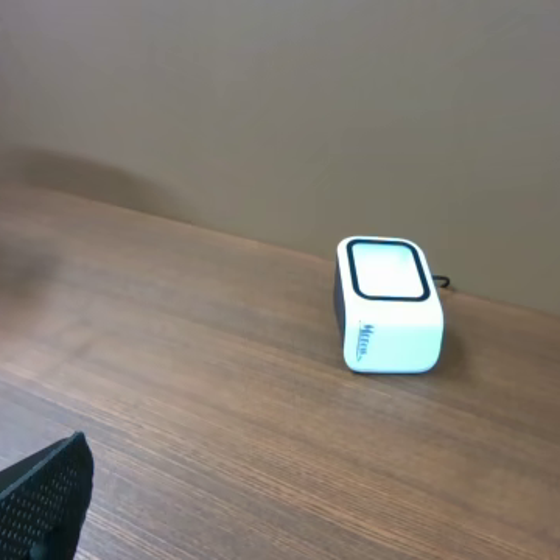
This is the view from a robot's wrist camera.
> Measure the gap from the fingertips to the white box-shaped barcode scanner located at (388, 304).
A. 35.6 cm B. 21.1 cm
A. 35.6 cm
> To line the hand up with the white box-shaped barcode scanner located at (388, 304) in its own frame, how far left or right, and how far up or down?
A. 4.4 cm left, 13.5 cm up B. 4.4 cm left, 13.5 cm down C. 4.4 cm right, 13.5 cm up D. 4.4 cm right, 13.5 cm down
D. 4.4 cm right, 13.5 cm down
